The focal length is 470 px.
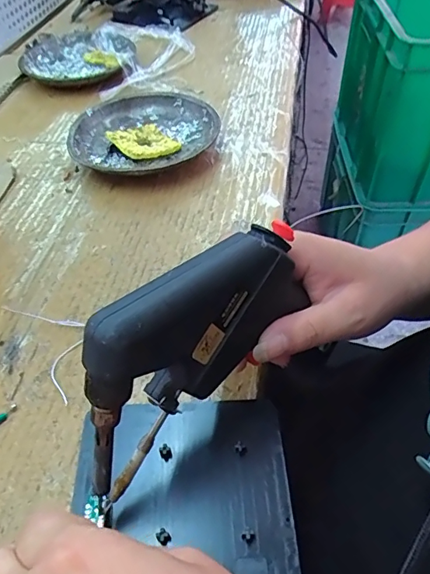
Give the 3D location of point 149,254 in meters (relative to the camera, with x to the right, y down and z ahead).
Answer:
(-0.053, -0.025, 0.372)

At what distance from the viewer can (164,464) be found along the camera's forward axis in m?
0.250

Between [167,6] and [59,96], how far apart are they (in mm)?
285

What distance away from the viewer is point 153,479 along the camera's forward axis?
247 mm

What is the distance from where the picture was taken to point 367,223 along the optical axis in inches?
43.99

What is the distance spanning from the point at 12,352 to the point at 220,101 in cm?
38.6

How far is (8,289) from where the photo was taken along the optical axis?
34.9 cm

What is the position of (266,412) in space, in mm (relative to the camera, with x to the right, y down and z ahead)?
(30, 73, 269)

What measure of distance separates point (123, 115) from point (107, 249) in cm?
20.5

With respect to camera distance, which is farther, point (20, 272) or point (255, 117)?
point (255, 117)

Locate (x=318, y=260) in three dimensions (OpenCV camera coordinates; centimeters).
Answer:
(5.6, -1.4, 25.8)

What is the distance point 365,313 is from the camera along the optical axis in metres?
0.251

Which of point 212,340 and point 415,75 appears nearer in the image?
point 212,340

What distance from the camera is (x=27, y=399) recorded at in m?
0.283

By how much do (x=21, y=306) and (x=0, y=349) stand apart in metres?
0.040

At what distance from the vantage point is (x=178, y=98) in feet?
1.663

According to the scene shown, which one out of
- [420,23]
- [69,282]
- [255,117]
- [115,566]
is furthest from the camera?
[420,23]

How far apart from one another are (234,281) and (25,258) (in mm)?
233

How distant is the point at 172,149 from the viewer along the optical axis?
18.04 inches

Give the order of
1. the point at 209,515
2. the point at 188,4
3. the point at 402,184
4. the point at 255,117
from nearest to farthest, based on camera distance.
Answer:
the point at 209,515, the point at 255,117, the point at 188,4, the point at 402,184

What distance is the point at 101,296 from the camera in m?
0.344

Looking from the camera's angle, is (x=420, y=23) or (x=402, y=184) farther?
(x=420, y=23)
